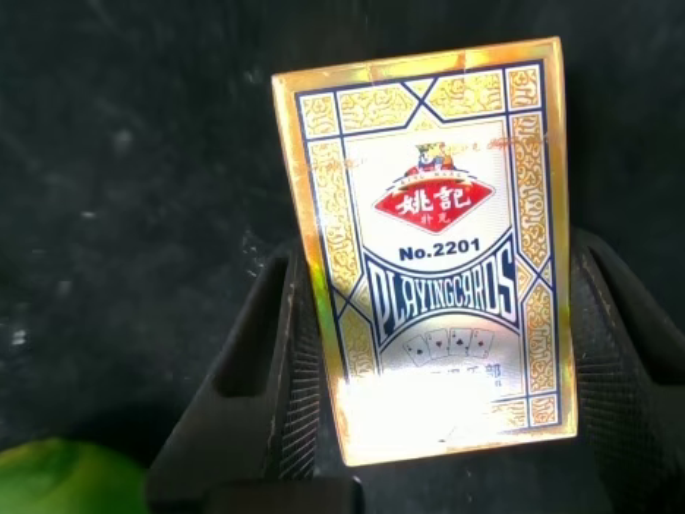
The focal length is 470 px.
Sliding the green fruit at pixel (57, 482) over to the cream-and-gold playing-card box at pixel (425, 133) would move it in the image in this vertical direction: up.
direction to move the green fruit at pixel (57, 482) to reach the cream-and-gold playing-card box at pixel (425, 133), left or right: right
